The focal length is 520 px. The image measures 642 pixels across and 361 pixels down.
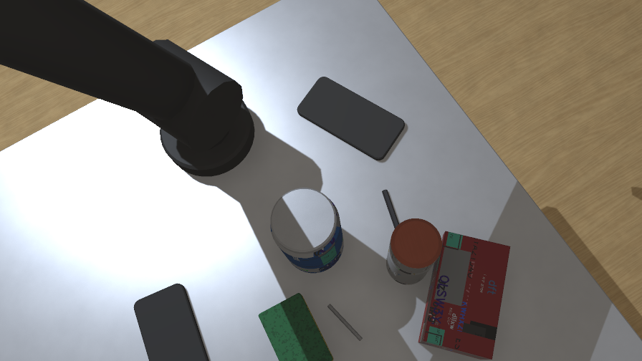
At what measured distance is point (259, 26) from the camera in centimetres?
80.3

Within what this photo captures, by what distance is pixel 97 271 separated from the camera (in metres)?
0.70

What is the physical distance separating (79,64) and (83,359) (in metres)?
0.41

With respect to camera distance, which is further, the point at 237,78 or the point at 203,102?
the point at 237,78

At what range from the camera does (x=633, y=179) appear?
5.249 feet

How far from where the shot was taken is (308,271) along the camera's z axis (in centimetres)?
65.5

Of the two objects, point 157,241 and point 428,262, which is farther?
point 157,241

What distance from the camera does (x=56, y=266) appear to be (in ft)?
2.31

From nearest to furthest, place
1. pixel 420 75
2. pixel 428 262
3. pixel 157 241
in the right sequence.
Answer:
pixel 428 262 → pixel 157 241 → pixel 420 75

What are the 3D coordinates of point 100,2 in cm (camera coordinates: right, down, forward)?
(-83.1, -67.2, 197.9)

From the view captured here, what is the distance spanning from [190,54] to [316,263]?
28.8cm

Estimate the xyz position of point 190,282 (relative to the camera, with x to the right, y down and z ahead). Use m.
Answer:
(-0.169, 0.133, 0.684)

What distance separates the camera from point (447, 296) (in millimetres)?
591

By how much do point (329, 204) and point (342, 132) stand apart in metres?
0.18

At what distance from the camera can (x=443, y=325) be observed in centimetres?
58.1

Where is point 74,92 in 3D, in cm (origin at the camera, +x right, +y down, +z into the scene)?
(-87.3, -31.4, 186.1)

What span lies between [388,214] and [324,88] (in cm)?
20.4

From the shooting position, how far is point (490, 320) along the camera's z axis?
1.898ft

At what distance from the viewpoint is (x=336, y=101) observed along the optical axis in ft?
2.44

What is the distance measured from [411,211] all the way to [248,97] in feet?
0.94

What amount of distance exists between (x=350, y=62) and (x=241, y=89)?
203 millimetres

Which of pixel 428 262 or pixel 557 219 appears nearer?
pixel 428 262

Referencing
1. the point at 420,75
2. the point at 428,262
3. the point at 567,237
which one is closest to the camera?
the point at 428,262
